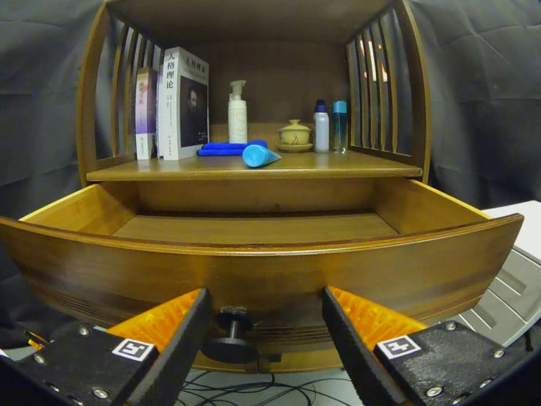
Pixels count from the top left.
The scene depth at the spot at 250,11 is 14.0 in.
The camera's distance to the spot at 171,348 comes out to 3.0 in.
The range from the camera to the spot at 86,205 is 11.1 in.
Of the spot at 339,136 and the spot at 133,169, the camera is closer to the spot at 133,169.
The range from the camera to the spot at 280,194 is 18.3 in.
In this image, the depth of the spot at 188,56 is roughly 15.9 in.
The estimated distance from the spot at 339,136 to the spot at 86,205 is 21.4 in.
